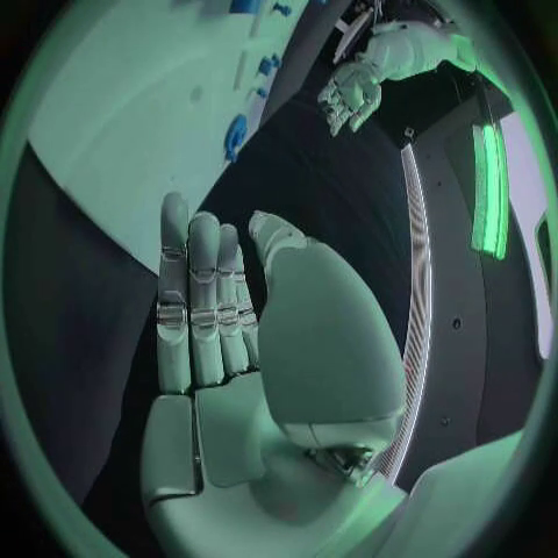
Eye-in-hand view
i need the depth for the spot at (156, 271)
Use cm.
The camera is 21.1 cm from the spot at (156, 271).
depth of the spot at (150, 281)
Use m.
Maybe 0.205 m.
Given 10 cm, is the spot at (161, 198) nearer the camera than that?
No
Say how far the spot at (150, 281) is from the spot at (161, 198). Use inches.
Somewhere around 4.6 in.
